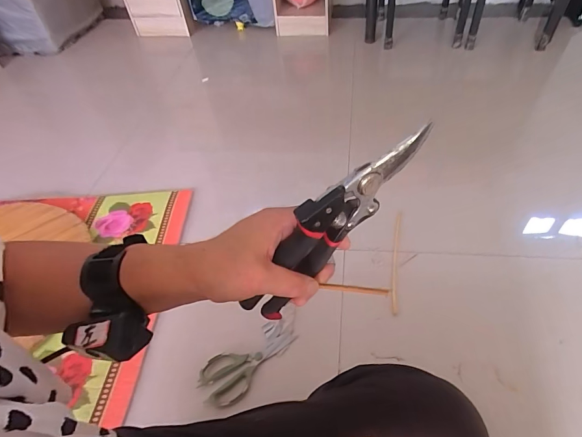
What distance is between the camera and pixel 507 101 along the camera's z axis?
207.1 centimetres

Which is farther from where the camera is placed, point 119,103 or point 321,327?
point 119,103

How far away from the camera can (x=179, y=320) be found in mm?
814

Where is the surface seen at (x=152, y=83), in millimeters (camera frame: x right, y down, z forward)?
(-747, -735, 2103)

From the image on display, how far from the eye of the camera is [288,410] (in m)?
0.336

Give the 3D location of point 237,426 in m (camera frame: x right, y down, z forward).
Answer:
(-0.050, 0.200, 0.344)

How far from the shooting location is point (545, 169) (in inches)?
87.75

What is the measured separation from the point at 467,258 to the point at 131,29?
2381 millimetres

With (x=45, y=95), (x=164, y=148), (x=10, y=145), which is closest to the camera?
(x=10, y=145)

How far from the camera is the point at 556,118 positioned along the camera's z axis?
2023 mm

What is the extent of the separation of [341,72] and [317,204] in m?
2.145

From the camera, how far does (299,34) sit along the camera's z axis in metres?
2.061

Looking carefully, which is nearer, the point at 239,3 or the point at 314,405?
the point at 314,405

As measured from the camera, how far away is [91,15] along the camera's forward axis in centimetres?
219.0

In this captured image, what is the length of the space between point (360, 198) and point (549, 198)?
2.659m

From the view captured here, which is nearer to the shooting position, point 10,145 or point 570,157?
point 10,145

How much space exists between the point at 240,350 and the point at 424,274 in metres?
0.460

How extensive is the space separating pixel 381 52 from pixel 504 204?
1382 mm

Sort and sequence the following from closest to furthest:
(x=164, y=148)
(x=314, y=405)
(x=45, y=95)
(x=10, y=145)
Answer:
1. (x=314, y=405)
2. (x=10, y=145)
3. (x=45, y=95)
4. (x=164, y=148)

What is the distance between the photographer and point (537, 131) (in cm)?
211.5

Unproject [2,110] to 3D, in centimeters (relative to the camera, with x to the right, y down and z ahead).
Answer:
(-134.4, -50.1, 186.8)

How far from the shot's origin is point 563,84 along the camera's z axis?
1.885 m

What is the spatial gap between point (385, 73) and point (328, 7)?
0.485 m
